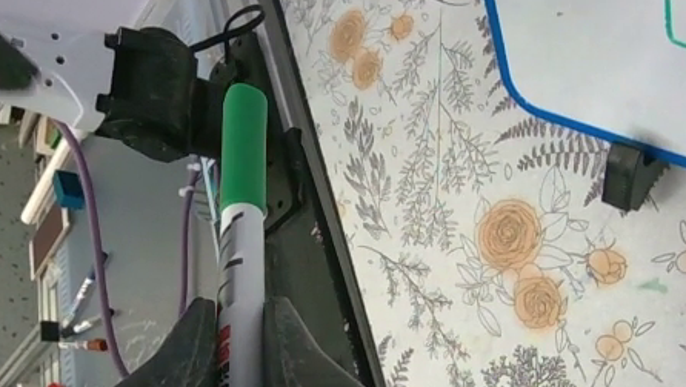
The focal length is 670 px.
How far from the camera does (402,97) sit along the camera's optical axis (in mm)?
462

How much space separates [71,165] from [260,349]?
0.861m

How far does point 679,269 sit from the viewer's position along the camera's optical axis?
12.45 inches

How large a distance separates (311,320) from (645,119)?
0.264 m

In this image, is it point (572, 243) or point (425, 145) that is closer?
point (572, 243)

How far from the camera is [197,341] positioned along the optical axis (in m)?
0.110

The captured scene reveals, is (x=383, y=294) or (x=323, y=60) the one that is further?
(x=323, y=60)

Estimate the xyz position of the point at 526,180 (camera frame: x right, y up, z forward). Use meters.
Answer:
(0.098, 0.007, 0.381)

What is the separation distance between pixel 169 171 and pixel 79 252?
0.238 metres

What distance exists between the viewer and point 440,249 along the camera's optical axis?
0.413 meters

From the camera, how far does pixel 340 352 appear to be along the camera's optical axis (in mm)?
454

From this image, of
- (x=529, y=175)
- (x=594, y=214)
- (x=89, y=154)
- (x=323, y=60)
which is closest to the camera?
(x=594, y=214)

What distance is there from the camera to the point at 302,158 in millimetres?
526

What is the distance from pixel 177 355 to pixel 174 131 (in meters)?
0.406

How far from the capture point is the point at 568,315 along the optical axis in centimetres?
34.8

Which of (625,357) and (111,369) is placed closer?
(625,357)

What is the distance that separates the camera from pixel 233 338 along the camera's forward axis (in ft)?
0.417

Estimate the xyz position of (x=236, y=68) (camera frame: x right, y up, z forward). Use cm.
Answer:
(-9.8, 11.3, 59.9)

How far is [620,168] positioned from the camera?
0.305 meters

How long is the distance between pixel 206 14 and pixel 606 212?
483mm

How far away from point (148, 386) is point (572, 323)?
294 mm

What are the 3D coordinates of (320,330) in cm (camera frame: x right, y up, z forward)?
(-1.7, -9.8, 47.2)

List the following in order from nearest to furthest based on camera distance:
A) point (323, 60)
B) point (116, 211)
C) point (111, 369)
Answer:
point (323, 60) < point (111, 369) < point (116, 211)
